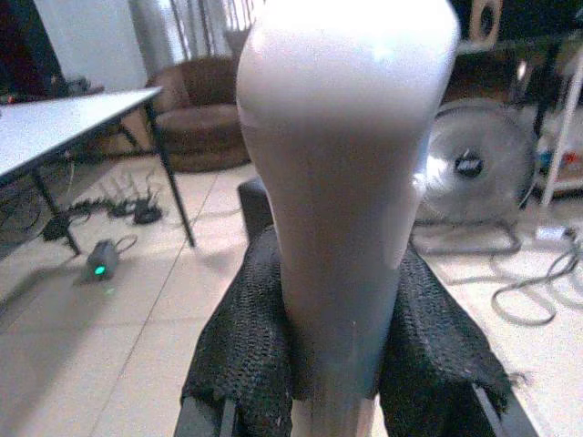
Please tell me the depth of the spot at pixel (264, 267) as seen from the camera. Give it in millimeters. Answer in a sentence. The distance from the camera to the spot at pixel (264, 267) is 71 millimeters.
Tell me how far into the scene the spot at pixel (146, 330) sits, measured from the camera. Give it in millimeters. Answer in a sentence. The camera is separated from the spot at pixel (146, 330) by 1131 millimeters.
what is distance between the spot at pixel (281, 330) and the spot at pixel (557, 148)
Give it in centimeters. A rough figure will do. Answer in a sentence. The spot at pixel (281, 330) and the spot at pixel (557, 148) are 156 centimeters apart.
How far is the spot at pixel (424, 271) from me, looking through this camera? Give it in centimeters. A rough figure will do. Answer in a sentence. Looking through the camera, the spot at pixel (424, 271) is about 7 centimeters away.
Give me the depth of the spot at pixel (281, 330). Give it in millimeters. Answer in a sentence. The spot at pixel (281, 330) sits 61 millimeters from the camera.
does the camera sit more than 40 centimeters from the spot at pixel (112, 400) Yes.
